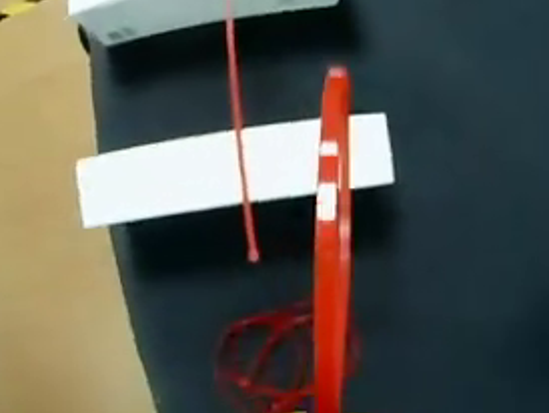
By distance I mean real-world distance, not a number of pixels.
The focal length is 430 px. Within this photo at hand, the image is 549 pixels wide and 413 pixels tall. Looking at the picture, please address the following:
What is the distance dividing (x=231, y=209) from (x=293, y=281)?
10.5cm

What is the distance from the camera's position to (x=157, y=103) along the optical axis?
1.524 ft

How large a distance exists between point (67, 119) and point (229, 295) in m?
1.053

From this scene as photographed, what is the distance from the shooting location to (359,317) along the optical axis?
0.473 metres

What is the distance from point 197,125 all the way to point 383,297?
0.289 meters

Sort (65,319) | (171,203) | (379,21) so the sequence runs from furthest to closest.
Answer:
(65,319) > (379,21) > (171,203)

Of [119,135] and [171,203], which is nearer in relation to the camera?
[171,203]

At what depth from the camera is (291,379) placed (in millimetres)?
472

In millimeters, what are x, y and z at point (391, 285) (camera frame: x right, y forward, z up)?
(134, 471, -91)

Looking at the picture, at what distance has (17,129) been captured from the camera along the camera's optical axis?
4.044 feet

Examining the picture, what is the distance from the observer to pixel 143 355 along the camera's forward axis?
1.542 feet

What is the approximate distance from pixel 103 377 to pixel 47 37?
1.152 m

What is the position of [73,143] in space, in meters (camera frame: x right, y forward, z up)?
(-0.642, 1.233, 0.205)

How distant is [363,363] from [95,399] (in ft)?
3.825

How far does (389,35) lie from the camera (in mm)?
462

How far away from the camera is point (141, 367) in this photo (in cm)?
125.1

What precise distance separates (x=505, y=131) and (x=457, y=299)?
220mm

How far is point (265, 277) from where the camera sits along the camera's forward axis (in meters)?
0.469

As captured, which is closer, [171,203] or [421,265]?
[171,203]

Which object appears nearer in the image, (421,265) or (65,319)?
(421,265)

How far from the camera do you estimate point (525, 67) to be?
1.517 ft

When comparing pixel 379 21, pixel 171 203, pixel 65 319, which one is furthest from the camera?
pixel 65 319

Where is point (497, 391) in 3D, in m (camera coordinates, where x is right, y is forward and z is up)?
(0.296, 0.475, -0.250)
